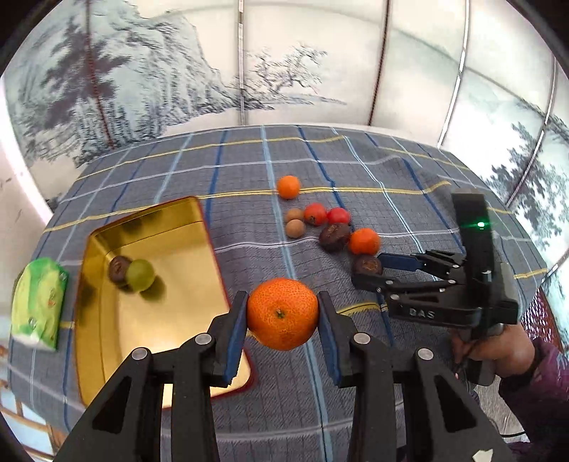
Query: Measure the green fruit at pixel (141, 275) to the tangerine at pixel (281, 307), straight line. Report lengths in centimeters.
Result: 19.4 cm
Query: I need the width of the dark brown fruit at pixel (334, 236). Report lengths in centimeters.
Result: 3.9 cm
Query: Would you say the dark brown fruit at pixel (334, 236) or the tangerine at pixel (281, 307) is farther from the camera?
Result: the dark brown fruit
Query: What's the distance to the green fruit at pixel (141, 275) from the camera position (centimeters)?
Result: 20.9 cm
